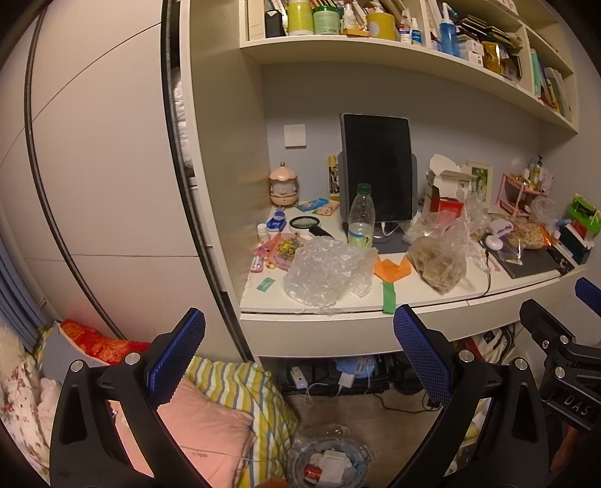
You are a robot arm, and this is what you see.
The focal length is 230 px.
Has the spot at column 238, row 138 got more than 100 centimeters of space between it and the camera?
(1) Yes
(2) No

(2)

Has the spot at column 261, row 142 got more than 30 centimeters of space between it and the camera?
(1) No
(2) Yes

(2)

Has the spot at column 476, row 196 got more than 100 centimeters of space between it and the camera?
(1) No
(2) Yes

(1)

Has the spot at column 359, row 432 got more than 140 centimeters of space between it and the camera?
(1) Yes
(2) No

(2)

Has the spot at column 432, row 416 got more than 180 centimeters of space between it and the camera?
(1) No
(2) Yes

(1)

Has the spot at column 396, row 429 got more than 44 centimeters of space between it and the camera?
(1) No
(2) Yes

(2)

